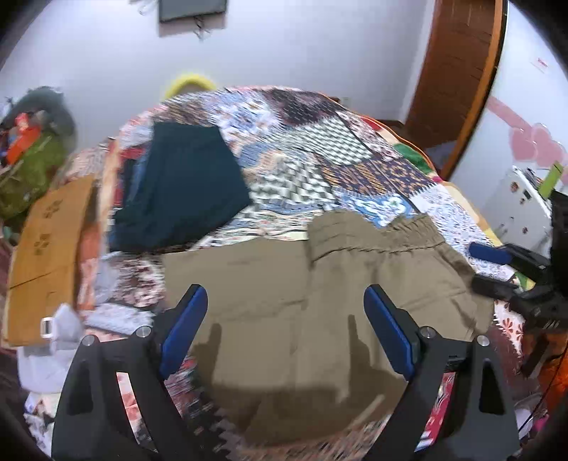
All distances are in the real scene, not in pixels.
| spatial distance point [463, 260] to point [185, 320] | 25.8 cm |
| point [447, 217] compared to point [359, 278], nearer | point [359, 278] |
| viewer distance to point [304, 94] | 66.6 cm |
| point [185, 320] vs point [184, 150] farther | point [184, 150] |
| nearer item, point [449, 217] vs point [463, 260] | point [463, 260] |
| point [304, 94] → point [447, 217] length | 60.9 cm |
